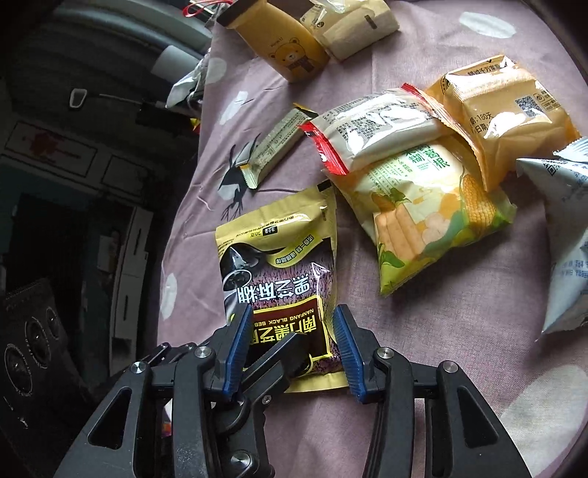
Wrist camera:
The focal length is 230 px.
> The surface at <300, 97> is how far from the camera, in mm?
Estimated at 207 millimetres.
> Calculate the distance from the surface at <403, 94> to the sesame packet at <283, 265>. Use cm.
Roughly 14.2 centimetres in a straight line.
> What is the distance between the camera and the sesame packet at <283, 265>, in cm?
Approximately 13.1 centimetres.
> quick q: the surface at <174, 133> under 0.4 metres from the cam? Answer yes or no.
No
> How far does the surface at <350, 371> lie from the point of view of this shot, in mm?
About 77 millimetres.
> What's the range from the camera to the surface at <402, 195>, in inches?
Depth: 3.7 inches.
